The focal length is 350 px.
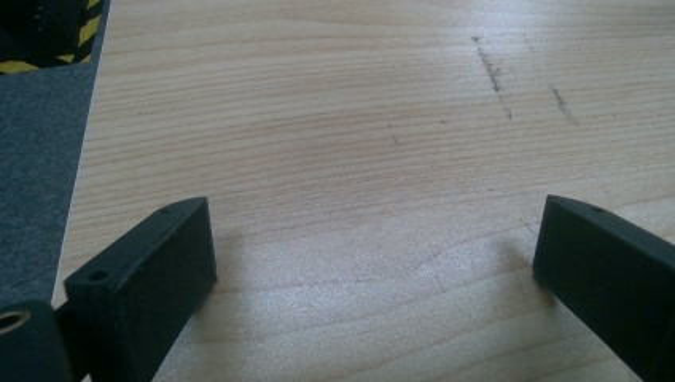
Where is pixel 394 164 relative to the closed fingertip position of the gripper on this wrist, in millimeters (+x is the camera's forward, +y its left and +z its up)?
(1, -9, 16)

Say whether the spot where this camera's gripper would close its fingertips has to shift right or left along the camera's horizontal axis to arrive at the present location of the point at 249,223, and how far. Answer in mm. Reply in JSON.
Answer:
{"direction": "left", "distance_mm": 37}

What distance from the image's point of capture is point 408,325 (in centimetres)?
9.1

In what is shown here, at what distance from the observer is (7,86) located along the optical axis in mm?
933

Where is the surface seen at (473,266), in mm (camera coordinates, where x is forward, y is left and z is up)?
(98, -38, -22)

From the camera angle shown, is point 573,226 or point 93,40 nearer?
point 573,226

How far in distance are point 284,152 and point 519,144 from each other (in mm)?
80

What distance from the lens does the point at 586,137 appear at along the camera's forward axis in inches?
4.66

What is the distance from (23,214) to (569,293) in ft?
3.368

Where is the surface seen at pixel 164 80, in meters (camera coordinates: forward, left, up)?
(0.132, 0.067, 0.042)

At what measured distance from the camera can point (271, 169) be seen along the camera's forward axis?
0.113m

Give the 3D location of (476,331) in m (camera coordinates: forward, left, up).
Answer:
(0.090, -0.036, -0.037)

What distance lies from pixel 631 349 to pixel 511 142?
0.071 meters

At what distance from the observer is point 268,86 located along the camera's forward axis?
0.130m

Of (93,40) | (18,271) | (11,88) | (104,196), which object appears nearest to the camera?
(104,196)

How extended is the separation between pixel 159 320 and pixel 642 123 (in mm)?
159

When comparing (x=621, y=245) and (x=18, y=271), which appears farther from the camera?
(x=18, y=271)

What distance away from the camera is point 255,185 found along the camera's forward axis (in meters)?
0.111

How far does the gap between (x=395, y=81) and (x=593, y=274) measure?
3.51 inches

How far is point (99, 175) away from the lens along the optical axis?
112 millimetres

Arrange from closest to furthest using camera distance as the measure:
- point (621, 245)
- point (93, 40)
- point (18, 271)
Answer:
point (621, 245) < point (18, 271) < point (93, 40)

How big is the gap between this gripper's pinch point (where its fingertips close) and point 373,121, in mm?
33

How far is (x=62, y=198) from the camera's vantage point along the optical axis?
78.4 centimetres

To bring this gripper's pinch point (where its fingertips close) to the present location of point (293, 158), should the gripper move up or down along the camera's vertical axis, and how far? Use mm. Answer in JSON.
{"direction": "up", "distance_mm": 18}

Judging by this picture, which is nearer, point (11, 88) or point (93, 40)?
point (11, 88)

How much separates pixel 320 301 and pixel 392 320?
0.020 meters

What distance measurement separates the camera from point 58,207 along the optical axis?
773 millimetres
